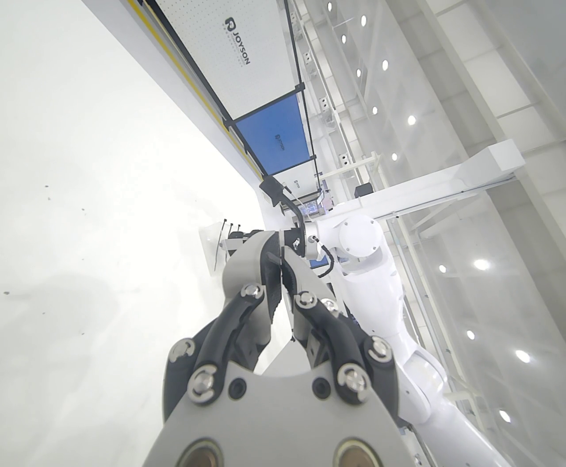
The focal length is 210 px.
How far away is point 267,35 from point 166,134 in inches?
67.16

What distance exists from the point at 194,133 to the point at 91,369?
0.443 m

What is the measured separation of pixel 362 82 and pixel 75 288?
5.463 m

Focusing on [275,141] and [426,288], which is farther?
[426,288]

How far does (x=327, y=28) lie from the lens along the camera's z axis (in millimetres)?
4250

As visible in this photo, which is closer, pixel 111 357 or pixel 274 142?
pixel 111 357

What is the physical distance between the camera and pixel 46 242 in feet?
0.517

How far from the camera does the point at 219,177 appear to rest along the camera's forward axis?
518mm

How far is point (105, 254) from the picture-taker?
20.4 centimetres

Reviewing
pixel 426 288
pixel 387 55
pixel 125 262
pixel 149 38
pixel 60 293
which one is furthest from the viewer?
pixel 426 288

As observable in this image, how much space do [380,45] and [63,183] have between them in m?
4.842

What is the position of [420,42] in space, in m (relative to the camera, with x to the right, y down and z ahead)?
(1.916, -2.674, 2.556)

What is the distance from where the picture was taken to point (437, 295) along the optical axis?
371.4 cm

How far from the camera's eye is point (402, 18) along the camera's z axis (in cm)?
270.9

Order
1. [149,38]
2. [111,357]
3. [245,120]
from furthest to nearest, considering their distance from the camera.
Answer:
[245,120] → [149,38] → [111,357]

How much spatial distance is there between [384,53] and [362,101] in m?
1.055

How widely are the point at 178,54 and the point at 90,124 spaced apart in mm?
1921

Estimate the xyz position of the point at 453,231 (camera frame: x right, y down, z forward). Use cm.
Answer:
(264.9, -18.4, 302.7)

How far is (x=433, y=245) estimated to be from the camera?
3511 mm

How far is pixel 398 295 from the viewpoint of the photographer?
1.197 feet

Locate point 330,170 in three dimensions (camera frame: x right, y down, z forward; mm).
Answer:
(1103, -1479, 4216)

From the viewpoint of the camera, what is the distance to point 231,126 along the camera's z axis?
2063 mm

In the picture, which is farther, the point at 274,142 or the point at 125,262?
the point at 274,142
